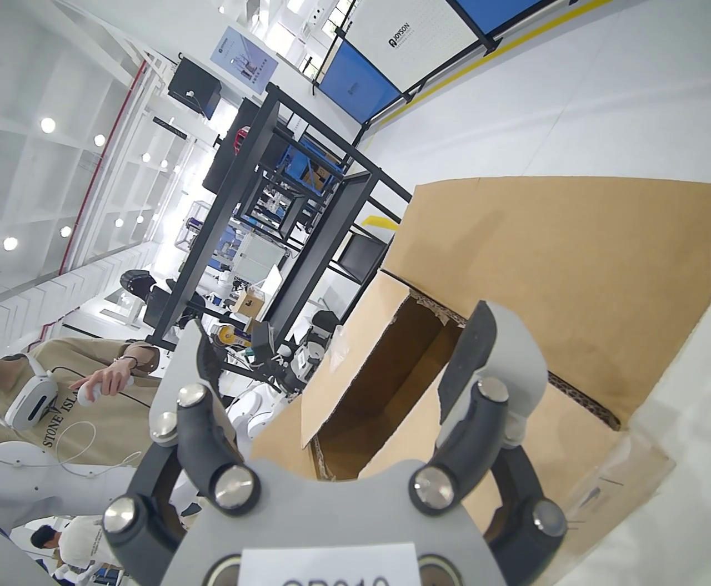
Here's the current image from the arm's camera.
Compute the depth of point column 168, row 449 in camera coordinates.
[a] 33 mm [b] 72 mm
b
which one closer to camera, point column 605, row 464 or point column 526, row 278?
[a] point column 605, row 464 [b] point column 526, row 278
a
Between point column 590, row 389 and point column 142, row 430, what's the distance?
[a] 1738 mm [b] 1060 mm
b
